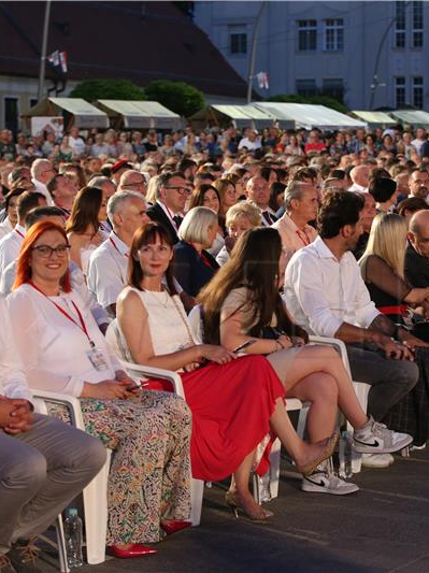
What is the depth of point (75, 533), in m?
5.875
